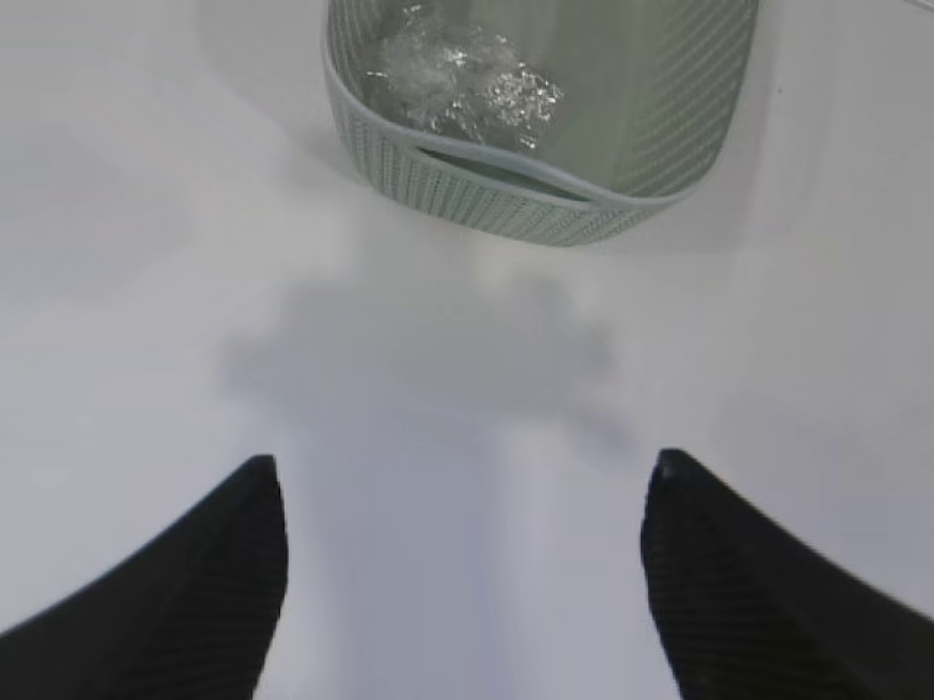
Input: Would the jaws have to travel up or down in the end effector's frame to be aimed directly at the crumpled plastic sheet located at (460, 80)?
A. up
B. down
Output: A
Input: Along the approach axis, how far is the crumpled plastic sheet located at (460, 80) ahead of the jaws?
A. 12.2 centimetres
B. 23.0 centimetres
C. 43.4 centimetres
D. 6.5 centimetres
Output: B
